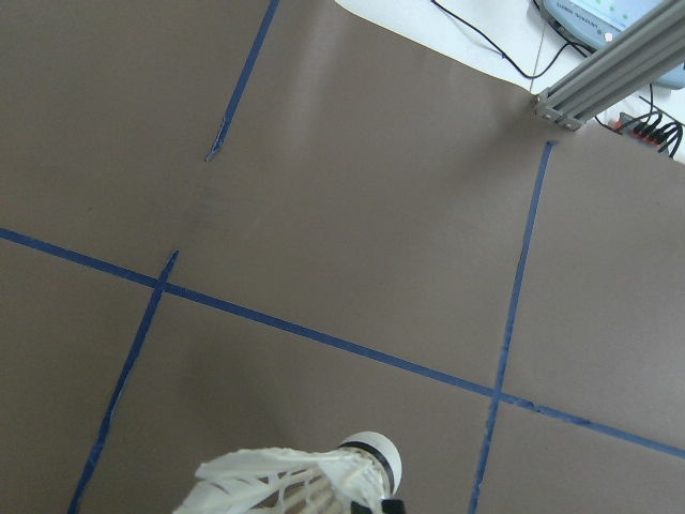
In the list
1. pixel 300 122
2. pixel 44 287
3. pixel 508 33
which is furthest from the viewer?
pixel 508 33

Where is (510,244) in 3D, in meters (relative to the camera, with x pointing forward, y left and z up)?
(0.621, -0.206, 0.027)

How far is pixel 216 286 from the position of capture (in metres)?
0.531

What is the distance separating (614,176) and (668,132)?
0.152 metres

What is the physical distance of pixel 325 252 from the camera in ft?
1.856

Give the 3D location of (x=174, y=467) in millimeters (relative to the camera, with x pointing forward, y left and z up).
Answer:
(492, 164, -196)

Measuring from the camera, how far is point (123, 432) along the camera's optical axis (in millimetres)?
486

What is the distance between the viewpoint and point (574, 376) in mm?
612

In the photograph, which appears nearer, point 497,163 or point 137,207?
point 137,207

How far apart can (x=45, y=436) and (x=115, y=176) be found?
262 millimetres

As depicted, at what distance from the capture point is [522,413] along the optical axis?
1.930ft

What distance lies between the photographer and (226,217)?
21.47 inches

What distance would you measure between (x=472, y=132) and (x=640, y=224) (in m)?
0.261

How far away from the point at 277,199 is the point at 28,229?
250 mm

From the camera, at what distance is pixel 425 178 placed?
0.609 meters

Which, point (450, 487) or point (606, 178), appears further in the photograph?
point (606, 178)

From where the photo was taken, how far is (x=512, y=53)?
0.722 metres

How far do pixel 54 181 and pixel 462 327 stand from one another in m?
0.467

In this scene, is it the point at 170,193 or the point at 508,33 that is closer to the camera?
the point at 170,193

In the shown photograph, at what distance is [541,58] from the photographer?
2.406ft

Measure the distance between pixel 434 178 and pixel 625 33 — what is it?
242 millimetres

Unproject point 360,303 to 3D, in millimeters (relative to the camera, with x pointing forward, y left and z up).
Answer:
(565, -20, -42)

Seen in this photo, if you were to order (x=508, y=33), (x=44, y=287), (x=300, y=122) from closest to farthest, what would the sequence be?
(x=44, y=287)
(x=300, y=122)
(x=508, y=33)
